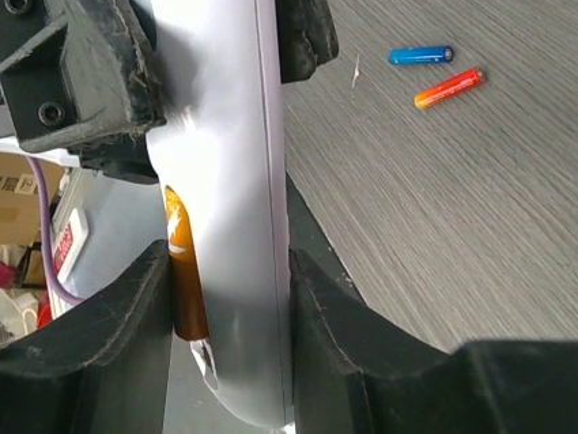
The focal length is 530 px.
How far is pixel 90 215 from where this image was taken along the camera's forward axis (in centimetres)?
77.7

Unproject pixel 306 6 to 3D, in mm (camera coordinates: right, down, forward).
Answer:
(3, -34, 85)

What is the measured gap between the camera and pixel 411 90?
346 millimetres

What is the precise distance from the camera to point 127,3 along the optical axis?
0.268 feet

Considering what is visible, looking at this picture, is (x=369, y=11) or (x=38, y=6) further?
(x=369, y=11)

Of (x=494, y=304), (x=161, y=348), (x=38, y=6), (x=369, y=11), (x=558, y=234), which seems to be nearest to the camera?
(x=161, y=348)

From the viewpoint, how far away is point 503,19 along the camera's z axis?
301mm

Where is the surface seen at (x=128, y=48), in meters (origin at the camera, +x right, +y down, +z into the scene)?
(-0.024, -0.025, 0.076)

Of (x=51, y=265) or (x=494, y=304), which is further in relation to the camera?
(x=51, y=265)

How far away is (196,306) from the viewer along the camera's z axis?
121 mm

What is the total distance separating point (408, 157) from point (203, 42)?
0.912 feet

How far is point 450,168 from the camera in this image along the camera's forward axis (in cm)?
32.2

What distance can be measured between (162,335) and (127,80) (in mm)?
56

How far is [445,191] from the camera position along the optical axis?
12.79 inches

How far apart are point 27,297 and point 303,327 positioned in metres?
3.128

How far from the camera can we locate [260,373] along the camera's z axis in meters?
0.123

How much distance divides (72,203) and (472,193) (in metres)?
0.708

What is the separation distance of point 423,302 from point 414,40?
0.547 ft

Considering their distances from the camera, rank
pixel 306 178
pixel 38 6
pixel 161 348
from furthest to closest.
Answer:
pixel 306 178
pixel 38 6
pixel 161 348

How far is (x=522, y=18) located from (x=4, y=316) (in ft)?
11.045

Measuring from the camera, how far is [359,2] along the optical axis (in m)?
0.385

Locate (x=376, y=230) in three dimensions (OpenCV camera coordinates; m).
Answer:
(0.057, 0.009, 0.364)

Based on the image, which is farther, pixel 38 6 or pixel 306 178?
pixel 306 178
